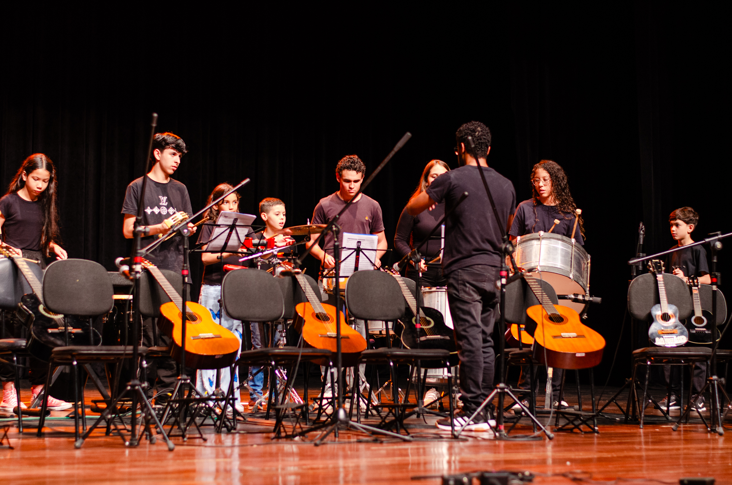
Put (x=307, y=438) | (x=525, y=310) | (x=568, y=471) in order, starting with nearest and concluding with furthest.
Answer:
1. (x=568, y=471)
2. (x=307, y=438)
3. (x=525, y=310)

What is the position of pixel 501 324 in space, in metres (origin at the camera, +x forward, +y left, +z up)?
(7.16, -0.68, -0.41)

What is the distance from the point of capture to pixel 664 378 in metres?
12.3

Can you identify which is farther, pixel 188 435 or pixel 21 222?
pixel 21 222

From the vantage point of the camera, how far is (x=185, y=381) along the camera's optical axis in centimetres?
742

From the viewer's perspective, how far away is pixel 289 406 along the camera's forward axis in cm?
704

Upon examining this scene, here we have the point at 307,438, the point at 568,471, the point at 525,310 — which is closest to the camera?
the point at 568,471

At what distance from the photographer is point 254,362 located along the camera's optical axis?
7.92 metres

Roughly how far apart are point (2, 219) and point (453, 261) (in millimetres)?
3434

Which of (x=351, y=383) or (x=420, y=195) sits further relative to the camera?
(x=351, y=383)

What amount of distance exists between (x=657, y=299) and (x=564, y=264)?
668 millimetres

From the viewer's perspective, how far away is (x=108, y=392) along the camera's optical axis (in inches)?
469

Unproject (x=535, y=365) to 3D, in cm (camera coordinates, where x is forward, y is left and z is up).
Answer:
(914, -109, -79)

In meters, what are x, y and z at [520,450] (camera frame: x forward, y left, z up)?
(6.56, -0.71, -0.96)

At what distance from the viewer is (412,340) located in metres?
8.77

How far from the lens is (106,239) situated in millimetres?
14555

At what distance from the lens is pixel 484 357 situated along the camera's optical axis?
7.95m

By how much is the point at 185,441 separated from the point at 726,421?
3.93 metres

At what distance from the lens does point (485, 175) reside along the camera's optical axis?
26.5ft

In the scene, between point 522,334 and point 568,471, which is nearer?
point 568,471

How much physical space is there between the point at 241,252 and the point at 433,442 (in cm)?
252

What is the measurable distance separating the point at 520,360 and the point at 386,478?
12.2 feet

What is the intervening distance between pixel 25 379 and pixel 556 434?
7.84 metres
